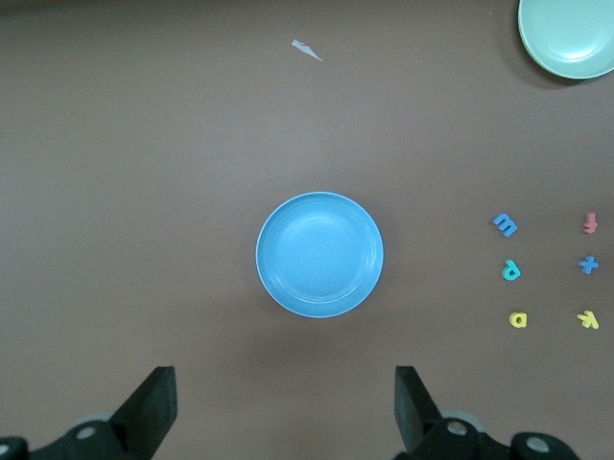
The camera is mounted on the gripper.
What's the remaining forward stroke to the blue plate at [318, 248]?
43.0 centimetres

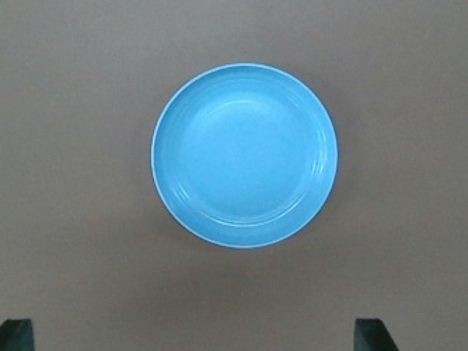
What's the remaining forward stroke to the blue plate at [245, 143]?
43.0 centimetres

